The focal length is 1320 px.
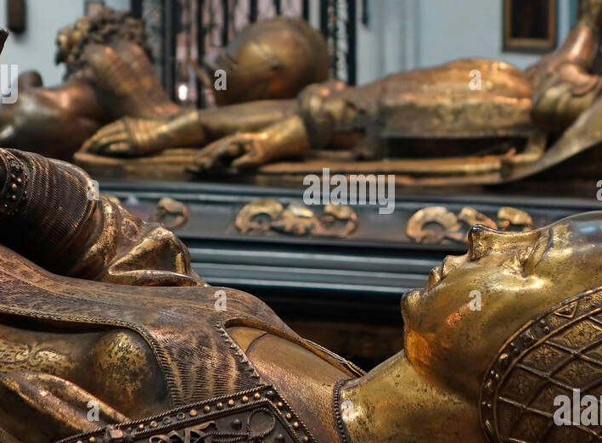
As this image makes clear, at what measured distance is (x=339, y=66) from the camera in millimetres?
8981

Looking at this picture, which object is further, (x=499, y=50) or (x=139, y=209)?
(x=499, y=50)

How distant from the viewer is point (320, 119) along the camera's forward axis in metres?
4.98

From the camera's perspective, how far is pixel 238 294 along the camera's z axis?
79.4 inches

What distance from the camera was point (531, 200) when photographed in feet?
13.6

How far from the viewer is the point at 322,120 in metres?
4.98

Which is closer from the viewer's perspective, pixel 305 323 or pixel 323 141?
pixel 305 323

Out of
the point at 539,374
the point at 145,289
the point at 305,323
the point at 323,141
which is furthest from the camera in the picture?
the point at 323,141

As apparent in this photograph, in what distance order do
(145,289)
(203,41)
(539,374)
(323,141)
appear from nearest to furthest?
(539,374)
(145,289)
(323,141)
(203,41)

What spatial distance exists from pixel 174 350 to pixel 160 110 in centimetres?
373

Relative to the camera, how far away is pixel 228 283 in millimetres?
4131

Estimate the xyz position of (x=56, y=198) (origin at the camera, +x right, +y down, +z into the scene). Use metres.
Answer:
(-0.38, -0.04, 2.08)

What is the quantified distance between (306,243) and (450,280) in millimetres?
2461

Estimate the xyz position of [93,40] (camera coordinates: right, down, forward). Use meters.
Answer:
(-0.85, -0.75, 5.49)

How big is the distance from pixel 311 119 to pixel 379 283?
1227 mm

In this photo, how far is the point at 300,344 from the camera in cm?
200

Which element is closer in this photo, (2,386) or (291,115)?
(2,386)

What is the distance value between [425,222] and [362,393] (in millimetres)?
2371

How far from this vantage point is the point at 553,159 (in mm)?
4613

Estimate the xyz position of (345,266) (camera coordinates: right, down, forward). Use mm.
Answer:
(136, 137, 4067)

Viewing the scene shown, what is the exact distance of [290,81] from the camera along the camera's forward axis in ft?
17.8

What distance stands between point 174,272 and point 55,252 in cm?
19

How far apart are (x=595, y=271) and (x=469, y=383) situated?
22 centimetres
